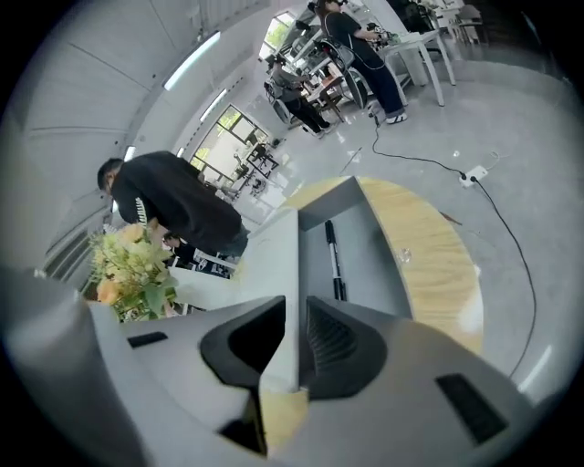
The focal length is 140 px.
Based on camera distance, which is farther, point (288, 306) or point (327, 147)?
point (327, 147)

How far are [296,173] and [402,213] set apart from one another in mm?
2375

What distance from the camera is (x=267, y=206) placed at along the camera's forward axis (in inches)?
98.45

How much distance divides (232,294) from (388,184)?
33.2 cm

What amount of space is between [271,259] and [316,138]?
3.046 m

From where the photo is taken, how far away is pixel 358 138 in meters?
1.541

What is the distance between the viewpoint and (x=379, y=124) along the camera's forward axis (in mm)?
1350

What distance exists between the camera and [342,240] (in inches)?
8.01

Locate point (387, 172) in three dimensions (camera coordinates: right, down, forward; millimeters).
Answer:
(801, -513, 1044)

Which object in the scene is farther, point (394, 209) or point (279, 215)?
point (279, 215)

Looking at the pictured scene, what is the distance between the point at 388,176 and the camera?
3.360ft

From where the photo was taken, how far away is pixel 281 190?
2.406m

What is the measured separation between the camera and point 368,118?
5.150ft

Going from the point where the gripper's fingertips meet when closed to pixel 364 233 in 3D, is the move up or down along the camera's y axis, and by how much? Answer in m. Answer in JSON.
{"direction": "up", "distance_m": 0.049}

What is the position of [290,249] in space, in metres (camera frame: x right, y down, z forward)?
(-0.008, 0.025, 0.182)

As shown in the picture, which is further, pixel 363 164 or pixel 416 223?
pixel 363 164

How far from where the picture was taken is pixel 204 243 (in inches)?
24.17

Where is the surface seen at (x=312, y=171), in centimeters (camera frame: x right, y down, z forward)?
(23.2, -87.4, 195.6)

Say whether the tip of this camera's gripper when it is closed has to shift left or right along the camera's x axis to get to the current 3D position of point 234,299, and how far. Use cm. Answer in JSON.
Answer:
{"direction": "left", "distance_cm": 11.0}

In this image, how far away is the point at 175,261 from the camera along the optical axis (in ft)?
7.490

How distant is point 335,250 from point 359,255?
39mm

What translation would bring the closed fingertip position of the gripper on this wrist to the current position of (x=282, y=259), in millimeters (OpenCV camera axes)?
(-13, -14, 77)

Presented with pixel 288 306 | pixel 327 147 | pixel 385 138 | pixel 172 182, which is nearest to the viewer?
pixel 288 306

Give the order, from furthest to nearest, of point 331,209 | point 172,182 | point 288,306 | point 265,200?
1. point 265,200
2. point 172,182
3. point 331,209
4. point 288,306

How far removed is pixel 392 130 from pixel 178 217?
6.705ft

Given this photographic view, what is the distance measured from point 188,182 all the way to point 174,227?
22.9cm

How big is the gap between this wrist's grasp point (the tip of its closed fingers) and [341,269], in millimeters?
106
